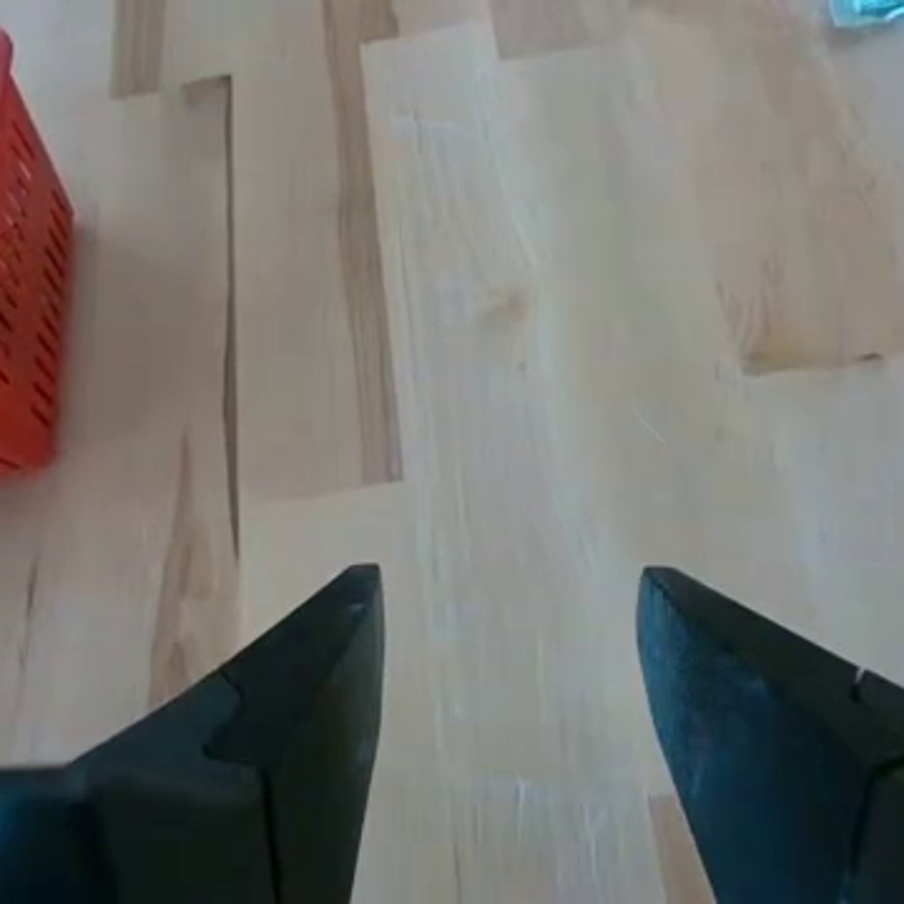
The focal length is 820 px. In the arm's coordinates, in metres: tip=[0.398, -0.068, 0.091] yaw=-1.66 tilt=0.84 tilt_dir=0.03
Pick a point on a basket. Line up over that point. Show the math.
Basket: at (6, 330)
Going straight down, the gripper lands at: (532, 713)
Error right in the image ≈ -0.121 m
Error up in the image ≈ 0.085 m
Image right, in the arm's axes = (cos(yaw), sin(yaw)) = (cos(-1.66), sin(-1.66)) = (-0.089, -0.996)
Image up, in the arm's axes = (-sin(yaw), cos(yaw)) = (0.996, -0.089)
Move = error right × image right + error up × image up = -0.121 × (-0.089, -0.996) + 0.085 × (0.996, -0.089) = (0.095, 0.113) m
New position = tip + move = (0.398, -0.068) + (0.095, 0.113) = (0.493, 0.045) m
Distance to move = √(0.095² + 0.113²) = 0.148 m
Lined up to begin with (within 0.02 m)? 0.148 ≥ 0.02, so no
